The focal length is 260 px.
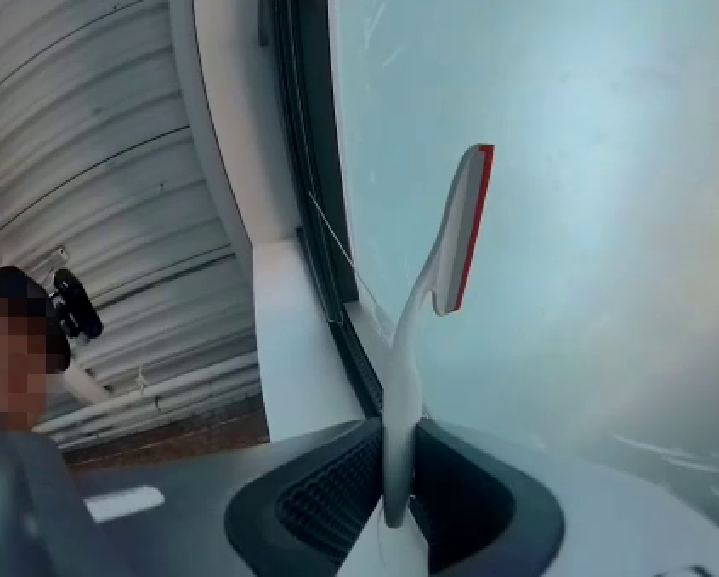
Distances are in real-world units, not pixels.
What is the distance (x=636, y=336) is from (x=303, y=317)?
0.856 meters

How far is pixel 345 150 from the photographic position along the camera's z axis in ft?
1.544

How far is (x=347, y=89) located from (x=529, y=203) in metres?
0.386

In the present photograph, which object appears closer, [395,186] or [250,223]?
[395,186]

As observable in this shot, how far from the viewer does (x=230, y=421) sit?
1630mm

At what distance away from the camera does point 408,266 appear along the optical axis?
1.141 ft

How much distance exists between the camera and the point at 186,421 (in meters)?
1.632

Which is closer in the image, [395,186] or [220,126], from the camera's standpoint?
[395,186]

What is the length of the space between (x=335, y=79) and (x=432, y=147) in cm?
34.8

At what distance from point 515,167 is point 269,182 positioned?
1.186 metres

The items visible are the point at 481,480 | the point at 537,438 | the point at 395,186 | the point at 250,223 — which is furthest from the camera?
the point at 250,223

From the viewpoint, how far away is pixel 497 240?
16.5 centimetres

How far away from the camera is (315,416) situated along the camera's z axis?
23.93 inches

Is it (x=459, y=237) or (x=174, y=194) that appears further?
(x=174, y=194)

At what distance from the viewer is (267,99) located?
35.65 inches

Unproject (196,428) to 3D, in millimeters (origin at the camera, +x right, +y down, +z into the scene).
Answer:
(-1210, 977, 1593)

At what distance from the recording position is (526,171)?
0.400 ft

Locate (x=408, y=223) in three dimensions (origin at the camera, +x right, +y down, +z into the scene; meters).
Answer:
(0.060, -0.081, 0.307)

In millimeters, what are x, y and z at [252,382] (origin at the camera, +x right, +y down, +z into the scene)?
(-758, 639, 1691)

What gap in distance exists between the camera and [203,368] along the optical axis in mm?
1559

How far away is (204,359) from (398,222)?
6.345ft

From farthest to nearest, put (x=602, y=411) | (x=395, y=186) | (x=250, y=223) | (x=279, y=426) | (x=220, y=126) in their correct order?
1. (x=250, y=223)
2. (x=220, y=126)
3. (x=279, y=426)
4. (x=395, y=186)
5. (x=602, y=411)

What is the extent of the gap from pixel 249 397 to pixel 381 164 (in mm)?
1920
